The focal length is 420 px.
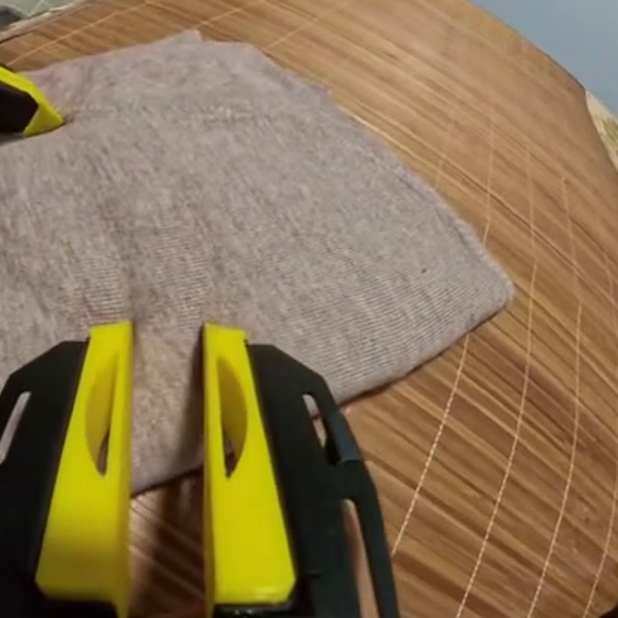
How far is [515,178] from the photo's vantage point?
52.0 centimetres

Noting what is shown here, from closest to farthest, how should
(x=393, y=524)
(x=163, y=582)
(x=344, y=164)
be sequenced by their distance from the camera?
(x=163, y=582) → (x=393, y=524) → (x=344, y=164)

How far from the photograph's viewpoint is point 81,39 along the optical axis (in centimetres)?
34.3

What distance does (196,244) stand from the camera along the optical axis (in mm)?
236

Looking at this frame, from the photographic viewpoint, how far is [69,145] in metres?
0.238

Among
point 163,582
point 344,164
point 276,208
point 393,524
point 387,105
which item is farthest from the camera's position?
point 387,105

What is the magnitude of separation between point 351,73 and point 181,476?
49.6 cm

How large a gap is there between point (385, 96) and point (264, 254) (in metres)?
0.351

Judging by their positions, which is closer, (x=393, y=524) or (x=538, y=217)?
(x=393, y=524)

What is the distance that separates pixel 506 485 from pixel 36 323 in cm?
32.3

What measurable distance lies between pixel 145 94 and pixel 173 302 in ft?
0.646

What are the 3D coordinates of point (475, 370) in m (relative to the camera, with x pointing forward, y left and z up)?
(0.312, -0.128, -0.043)

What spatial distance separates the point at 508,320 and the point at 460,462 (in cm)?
14.9

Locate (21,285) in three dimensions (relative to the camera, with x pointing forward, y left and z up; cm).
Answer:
(18.3, 14.9, 1.6)

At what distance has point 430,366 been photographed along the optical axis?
0.968 ft

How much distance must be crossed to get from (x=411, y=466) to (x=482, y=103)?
2.000 feet

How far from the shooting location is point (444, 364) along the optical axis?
0.301 m

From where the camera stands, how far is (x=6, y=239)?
0.627ft

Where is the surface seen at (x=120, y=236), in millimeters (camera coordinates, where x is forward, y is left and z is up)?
(218, 105, 43)

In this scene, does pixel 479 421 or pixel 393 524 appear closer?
pixel 393 524

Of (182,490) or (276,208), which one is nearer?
(182,490)

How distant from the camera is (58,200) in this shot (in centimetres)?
21.3

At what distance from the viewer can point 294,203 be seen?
0.289 m
